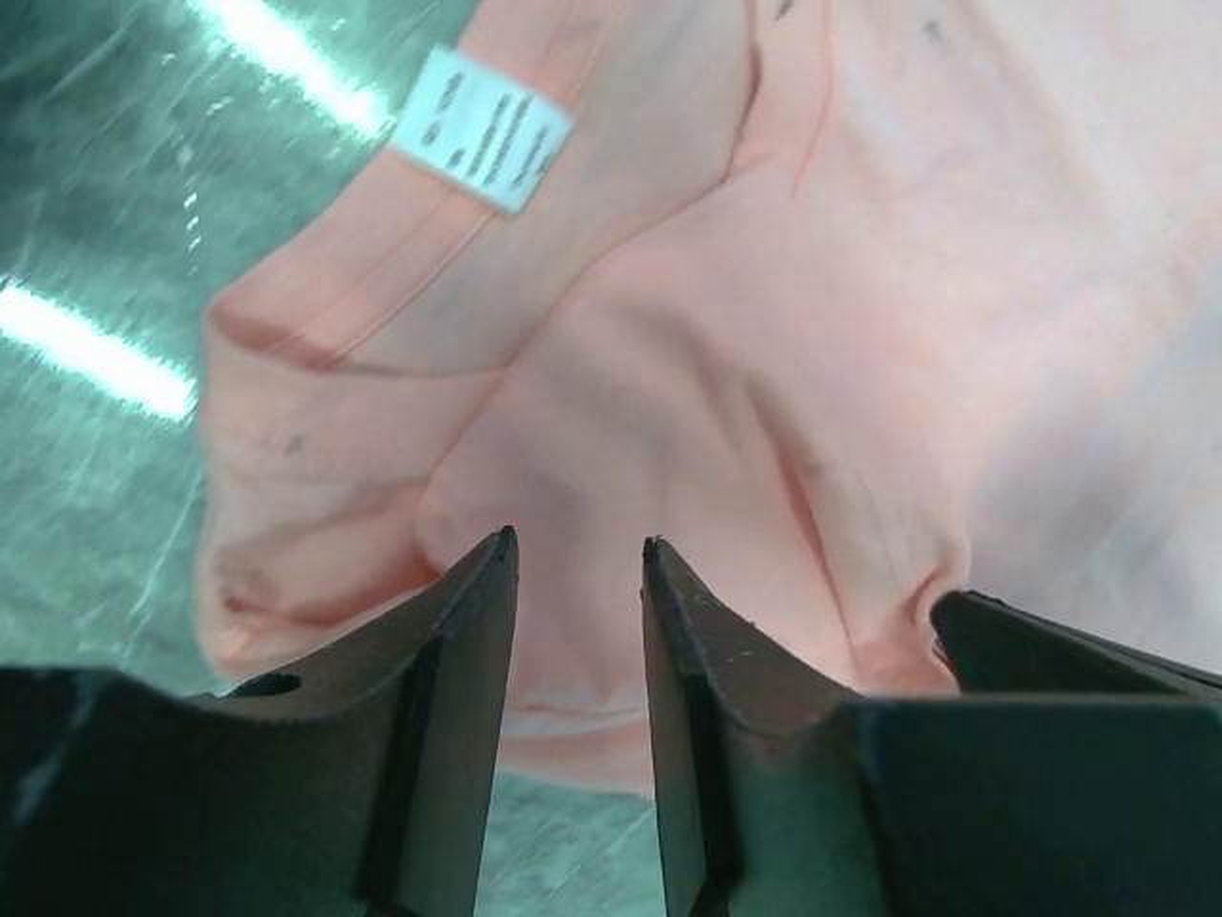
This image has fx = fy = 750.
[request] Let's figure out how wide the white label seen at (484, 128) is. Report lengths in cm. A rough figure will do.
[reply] around 3 cm
